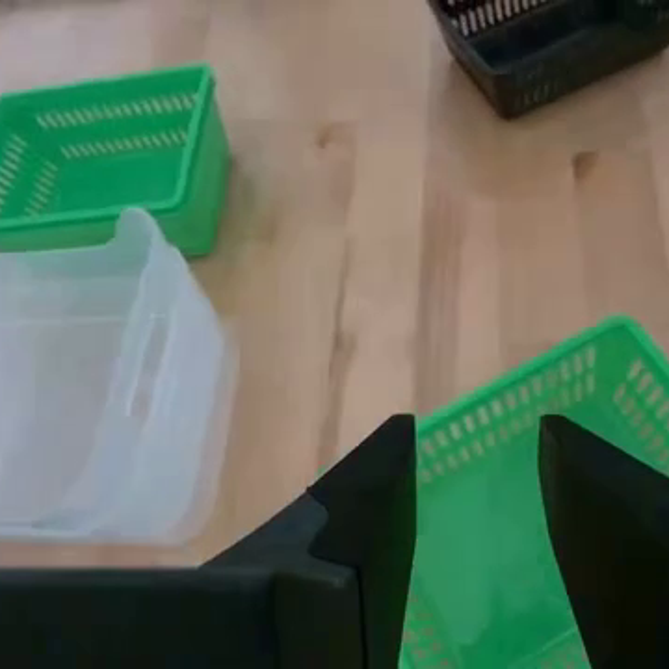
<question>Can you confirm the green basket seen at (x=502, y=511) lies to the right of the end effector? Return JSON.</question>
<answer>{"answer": true}</answer>
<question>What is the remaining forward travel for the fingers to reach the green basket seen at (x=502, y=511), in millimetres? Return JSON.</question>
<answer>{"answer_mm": 147}</answer>
